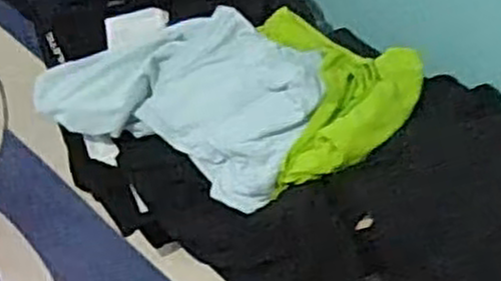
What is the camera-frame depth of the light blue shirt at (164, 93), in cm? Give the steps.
Edge pixels: (36, 80), (276, 192)
Actual size across the view ≈ 26.0 cm
Size in pixels = √((276 - 36)² + (192 - 80)²) = 265 px
Focal length ≈ 790 px
Distance from the camera = focal length · actual size / size in pixels = 790 · 26.0 / 265 = 77.5 cm
